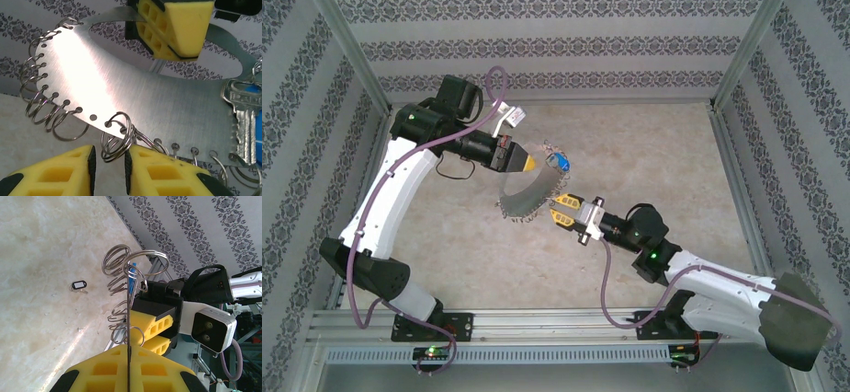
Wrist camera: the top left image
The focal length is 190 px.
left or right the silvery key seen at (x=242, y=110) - Right.
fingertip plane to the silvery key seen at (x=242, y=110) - 1.9 centimeters.
